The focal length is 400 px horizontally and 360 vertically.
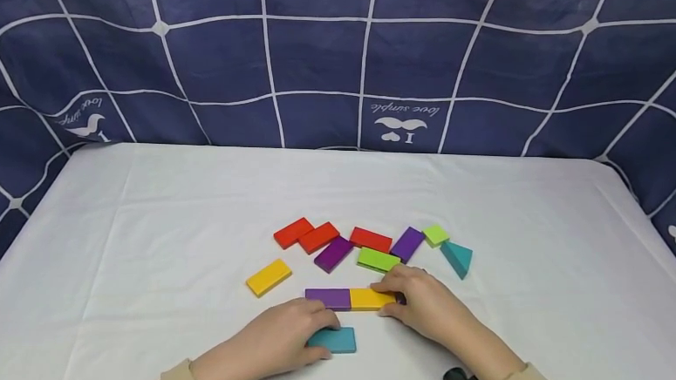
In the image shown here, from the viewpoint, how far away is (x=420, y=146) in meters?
0.772

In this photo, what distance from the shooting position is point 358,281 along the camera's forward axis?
23.08 inches

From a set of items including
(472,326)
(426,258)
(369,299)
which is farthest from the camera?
(426,258)

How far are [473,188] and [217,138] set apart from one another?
18.68 inches

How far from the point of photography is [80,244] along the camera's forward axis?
0.598 metres

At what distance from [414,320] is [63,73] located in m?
0.651

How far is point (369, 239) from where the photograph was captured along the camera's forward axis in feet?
2.073

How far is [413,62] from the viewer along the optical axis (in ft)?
2.016

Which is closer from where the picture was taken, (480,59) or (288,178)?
(480,59)

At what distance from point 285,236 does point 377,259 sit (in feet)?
0.470

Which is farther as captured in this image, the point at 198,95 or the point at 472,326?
the point at 198,95

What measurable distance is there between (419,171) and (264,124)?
0.296 meters

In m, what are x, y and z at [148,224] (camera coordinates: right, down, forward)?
(-0.306, 0.063, 0.631)

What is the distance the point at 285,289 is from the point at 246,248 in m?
0.093

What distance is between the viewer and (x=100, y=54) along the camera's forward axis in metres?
0.572

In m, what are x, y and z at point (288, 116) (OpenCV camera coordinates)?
(-0.090, -0.149, 0.719)

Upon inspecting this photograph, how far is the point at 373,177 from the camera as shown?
0.715 meters

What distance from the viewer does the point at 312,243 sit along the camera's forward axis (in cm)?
62.2

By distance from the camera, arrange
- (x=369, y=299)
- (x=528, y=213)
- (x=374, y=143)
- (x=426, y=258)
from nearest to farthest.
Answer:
(x=369, y=299) < (x=426, y=258) < (x=528, y=213) < (x=374, y=143)

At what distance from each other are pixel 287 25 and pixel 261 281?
16.38 inches

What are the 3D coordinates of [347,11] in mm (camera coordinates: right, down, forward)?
(14, -278, 539)

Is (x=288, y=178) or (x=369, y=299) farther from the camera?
(x=288, y=178)

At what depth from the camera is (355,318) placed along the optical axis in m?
0.559
